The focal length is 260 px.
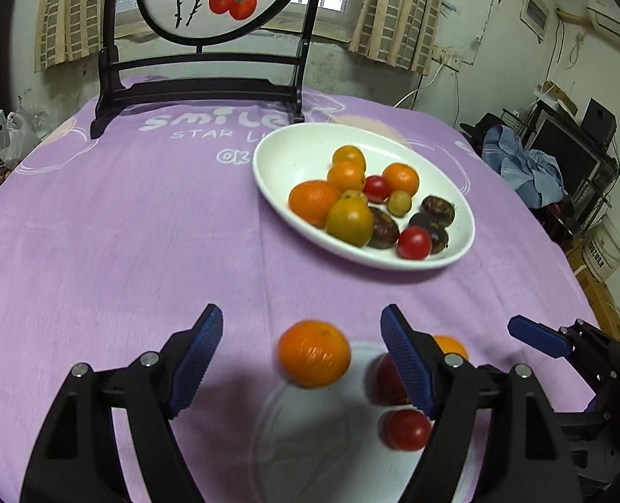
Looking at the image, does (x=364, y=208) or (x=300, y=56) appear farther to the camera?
(x=300, y=56)

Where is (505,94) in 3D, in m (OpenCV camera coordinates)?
(1.090, -0.840, 0.945)

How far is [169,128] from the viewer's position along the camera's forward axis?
0.307 meters

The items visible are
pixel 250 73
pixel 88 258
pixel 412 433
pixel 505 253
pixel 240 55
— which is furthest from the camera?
pixel 250 73

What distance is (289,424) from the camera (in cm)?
13.0

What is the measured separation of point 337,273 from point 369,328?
0.052 meters

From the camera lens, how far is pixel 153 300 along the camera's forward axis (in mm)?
158

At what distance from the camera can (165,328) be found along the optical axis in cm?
14.8

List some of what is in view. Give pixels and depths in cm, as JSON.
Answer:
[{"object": "small red tomato", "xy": [405, 429], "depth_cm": 11.8}, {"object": "white plate", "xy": [284, 155], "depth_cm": 28.7}, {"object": "dark red fruit", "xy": [388, 379], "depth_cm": 13.5}, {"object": "orange", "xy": [314, 352], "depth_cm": 13.5}, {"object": "purple-clothed tabletop", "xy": [130, 232], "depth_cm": 18.7}]

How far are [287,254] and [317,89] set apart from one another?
98.9cm

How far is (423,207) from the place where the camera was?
276mm

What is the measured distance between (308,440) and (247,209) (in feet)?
0.634

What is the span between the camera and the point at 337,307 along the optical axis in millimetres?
189

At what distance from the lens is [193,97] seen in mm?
353

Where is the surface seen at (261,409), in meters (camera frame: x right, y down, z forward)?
(-0.027, 0.094, 0.133)

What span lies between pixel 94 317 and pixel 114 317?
0.018m

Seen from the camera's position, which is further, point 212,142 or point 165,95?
point 165,95

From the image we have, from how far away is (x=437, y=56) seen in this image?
0.832 metres
